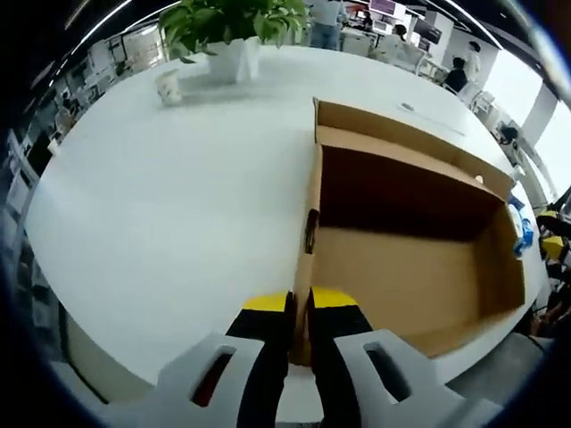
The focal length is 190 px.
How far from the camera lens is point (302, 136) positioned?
28.6cm

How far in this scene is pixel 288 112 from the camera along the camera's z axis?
12.69 inches

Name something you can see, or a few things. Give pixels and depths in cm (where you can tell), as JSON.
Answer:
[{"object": "box", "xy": [419, 267], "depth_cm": 17.8}, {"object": "potted plant", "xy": [227, 22]}, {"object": "small cup", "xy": [167, 85], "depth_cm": 30.3}]

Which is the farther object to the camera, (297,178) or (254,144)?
(254,144)

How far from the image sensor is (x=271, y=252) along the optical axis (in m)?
0.19

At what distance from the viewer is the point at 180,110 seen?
33.6cm

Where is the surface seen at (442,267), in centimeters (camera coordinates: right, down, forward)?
(19.1, 7.9, 17.7)

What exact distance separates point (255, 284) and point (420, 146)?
0.33m

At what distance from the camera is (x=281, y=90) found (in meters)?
0.38

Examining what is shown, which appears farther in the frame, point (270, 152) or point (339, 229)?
point (270, 152)

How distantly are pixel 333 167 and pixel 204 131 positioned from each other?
0.820 feet

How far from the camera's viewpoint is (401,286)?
0.17m

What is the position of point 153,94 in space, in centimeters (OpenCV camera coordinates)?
(-47.4, -38.1, 41.8)

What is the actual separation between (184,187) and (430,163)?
388 millimetres

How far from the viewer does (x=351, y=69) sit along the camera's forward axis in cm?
53.0

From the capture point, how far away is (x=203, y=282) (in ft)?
0.55

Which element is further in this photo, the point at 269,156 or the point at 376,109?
the point at 376,109

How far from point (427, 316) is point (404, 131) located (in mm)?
275
